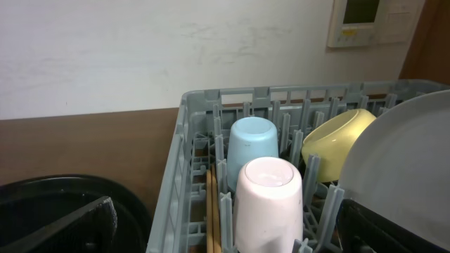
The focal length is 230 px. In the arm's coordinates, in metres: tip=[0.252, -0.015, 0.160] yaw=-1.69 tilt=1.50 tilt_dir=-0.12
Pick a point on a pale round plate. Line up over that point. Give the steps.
Pale round plate: at (394, 178)
Going straight down, the gripper lands: below the image
Offset right in the image ~ 0.167 m
Offset up in the image ~ 0.108 m
Image right, in the arm's axes = (cos(yaw), sin(yaw)) = (cos(-1.69), sin(-1.69)) = (-0.119, -0.993)
Image up, in the arm's axes = (-sin(yaw), cos(yaw)) = (0.993, -0.119)
Move = offset right * image right + offset up * image up = 0.167 * (-0.119, -0.993) + 0.108 * (0.993, -0.119) = (0.087, -0.179) m
Target = tip + move = (0.252, -0.015) + (0.087, -0.179) = (0.339, -0.194) m
Distance to move = sqrt(0.087**2 + (-0.179)**2) = 0.199 m
Lined up before moving (within 0.02 m)? 0.199 >= 0.02, so no
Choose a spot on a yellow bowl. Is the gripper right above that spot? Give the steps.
Yellow bowl: at (328, 143)
Going straight down, the gripper lands: below the image
Offset right in the image ~ 0.122 m
Offset up in the image ~ 0.162 m
Image right, in the arm's axes = (cos(yaw), sin(yaw)) = (cos(-1.69), sin(-1.69)) = (-0.119, -0.993)
Image up, in the arm's axes = (-sin(yaw), cos(yaw)) = (0.993, -0.119)
Move = offset right * image right + offset up * image up = 0.122 * (-0.119, -0.993) + 0.162 * (0.993, -0.119) = (0.146, -0.140) m
Target = tip + move = (0.252, -0.015) + (0.146, -0.140) = (0.398, -0.155) m
Distance to move = sqrt(0.146**2 + (-0.140)**2) = 0.202 m
Lined up (within 0.02 m)? 0.202 >= 0.02, so no
